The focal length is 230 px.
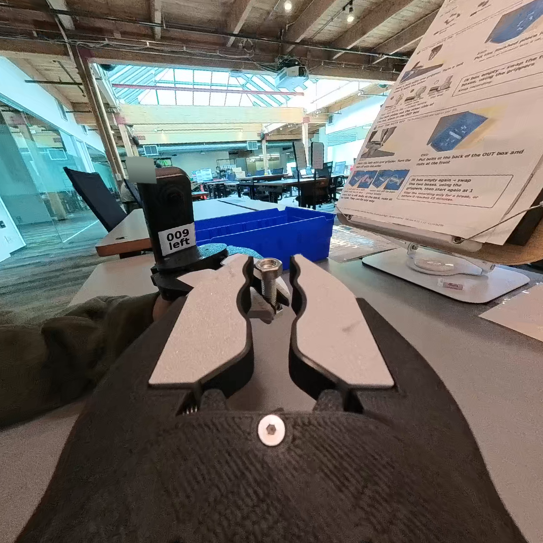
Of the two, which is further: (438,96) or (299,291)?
(438,96)

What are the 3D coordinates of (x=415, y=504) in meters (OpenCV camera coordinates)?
(0.026, 0.041, 0.040)

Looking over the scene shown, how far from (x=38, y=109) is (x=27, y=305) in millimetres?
4852

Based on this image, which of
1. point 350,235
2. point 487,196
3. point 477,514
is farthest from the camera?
point 350,235

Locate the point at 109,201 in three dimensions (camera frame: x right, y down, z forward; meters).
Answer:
(-0.897, -0.388, 1.258)

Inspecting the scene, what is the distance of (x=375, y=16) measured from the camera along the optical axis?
3993mm

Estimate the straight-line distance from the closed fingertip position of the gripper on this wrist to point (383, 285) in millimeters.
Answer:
321

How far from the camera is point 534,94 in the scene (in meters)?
0.256

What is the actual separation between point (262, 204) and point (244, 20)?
4.318m

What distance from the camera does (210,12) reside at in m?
3.733

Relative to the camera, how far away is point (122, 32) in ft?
12.417

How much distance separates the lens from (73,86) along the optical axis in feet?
16.301

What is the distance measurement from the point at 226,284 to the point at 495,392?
0.262 metres

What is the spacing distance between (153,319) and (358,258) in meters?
0.436

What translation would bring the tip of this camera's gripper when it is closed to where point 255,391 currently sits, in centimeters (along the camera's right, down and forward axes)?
(-1.6, 12.6, 7.9)

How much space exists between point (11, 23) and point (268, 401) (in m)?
6.048

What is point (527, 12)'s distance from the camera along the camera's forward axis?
0.959 feet

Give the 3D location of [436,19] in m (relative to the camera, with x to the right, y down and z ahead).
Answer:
(0.307, -0.468, 0.423)

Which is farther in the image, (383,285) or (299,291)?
(383,285)

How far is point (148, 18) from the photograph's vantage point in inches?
145.44

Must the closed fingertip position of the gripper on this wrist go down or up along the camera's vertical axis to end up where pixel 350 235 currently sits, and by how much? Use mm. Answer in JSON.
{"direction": "up", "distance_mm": 105}

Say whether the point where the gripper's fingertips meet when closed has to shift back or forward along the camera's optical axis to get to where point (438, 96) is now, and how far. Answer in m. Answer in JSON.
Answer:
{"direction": "forward", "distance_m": 0.210}

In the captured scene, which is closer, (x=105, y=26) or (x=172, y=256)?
(x=172, y=256)

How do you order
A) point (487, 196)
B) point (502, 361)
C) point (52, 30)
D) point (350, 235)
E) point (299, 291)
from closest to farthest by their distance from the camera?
1. point (299, 291)
2. point (502, 361)
3. point (487, 196)
4. point (350, 235)
5. point (52, 30)

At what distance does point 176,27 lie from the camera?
3577 millimetres

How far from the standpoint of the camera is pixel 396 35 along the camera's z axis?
469.1 cm

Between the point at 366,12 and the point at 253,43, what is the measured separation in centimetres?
207.5
